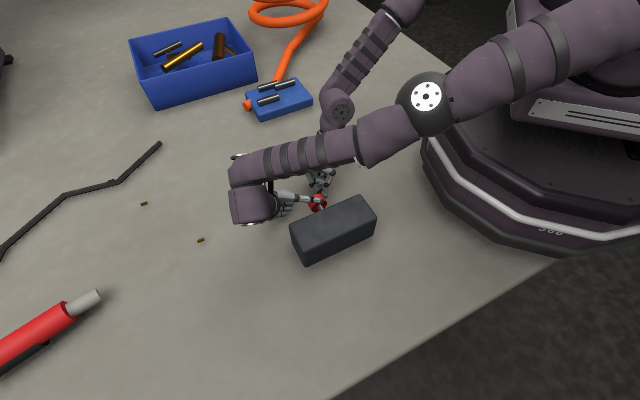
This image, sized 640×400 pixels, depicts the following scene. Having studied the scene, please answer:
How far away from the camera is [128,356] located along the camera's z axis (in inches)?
26.26

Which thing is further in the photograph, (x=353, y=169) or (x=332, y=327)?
(x=353, y=169)

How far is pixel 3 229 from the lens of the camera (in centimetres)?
86.5

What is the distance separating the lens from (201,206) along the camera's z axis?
900 mm

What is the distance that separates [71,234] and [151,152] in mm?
332

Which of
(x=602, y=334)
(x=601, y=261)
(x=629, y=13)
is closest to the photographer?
(x=629, y=13)

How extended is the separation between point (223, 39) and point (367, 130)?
1.084m

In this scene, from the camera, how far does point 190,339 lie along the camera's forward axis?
0.685 meters

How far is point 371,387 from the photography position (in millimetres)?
1264

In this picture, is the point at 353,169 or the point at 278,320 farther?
the point at 353,169

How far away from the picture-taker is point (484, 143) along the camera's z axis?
2.212 ft

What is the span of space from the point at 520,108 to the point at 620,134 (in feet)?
0.549

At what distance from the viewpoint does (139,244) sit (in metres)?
0.829

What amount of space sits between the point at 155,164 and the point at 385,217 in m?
0.759

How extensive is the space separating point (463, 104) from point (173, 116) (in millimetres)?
1055

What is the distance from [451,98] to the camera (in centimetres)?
43.4

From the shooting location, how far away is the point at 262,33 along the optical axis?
59.56 inches

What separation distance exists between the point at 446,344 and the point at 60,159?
1666mm

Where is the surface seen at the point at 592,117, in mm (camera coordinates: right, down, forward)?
(461, -140, 515)

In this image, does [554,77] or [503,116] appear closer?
[554,77]

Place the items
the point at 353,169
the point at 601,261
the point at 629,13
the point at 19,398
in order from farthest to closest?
the point at 601,261 > the point at 353,169 > the point at 19,398 > the point at 629,13

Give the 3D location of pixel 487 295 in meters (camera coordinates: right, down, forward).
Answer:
(0.402, 0.229, 0.732)

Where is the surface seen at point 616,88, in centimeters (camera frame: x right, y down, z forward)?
(47.4, -17.8, 48.7)
